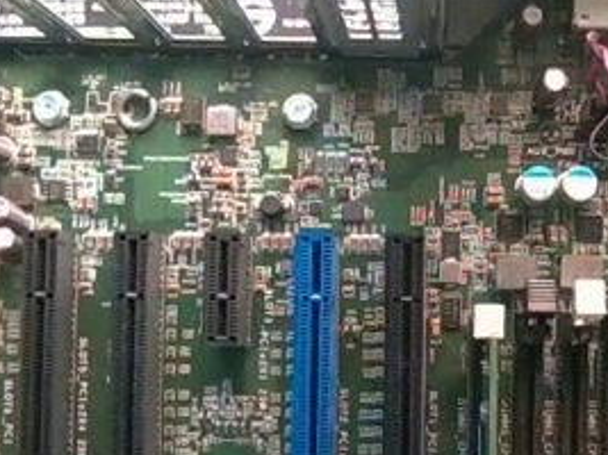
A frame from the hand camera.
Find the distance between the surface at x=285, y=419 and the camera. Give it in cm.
21.1 centimeters
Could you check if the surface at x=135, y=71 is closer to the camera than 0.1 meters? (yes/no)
no
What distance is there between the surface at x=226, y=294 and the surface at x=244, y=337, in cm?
1.1 centimeters
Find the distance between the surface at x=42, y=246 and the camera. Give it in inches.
8.4 inches
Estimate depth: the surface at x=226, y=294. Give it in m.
0.208 meters
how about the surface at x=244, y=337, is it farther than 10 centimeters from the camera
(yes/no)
yes
